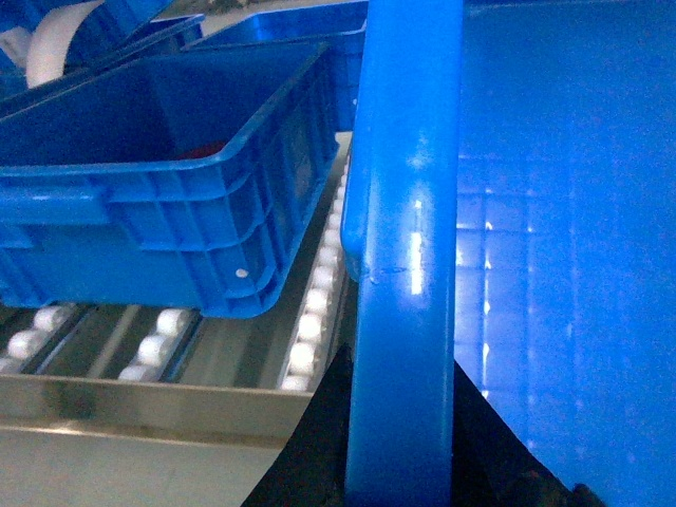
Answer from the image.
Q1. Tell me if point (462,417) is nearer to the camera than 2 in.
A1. No.

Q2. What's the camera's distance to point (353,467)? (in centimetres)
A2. That's 6.6 cm.

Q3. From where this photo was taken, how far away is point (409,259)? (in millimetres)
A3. Around 70 mm.

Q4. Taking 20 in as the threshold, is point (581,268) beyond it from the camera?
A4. No.

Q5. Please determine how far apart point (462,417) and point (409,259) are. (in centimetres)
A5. About 3.0 cm, straight-line.

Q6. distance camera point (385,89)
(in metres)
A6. 0.076 m, roughly.

